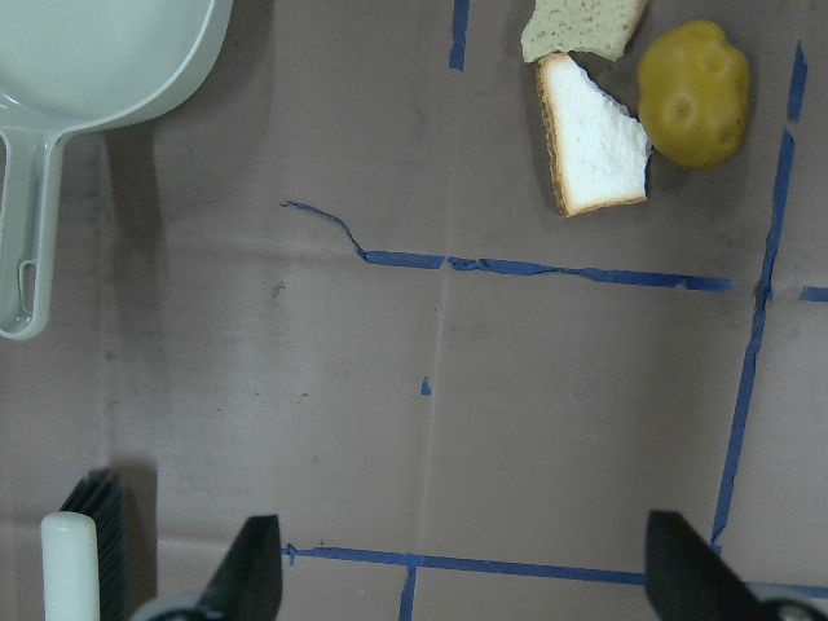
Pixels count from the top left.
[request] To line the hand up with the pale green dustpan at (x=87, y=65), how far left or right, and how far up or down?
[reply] 24.5 centimeters to the left / 20.0 centimeters up.
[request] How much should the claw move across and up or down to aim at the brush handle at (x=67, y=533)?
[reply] 25.7 centimeters to the left / 12.7 centimeters down.
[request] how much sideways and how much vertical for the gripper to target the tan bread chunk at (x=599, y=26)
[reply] 11.0 centimeters to the right / 22.0 centimeters up.
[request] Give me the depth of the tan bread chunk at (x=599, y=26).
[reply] Around 40.2 centimeters.
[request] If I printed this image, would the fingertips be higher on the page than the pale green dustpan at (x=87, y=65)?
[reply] No.
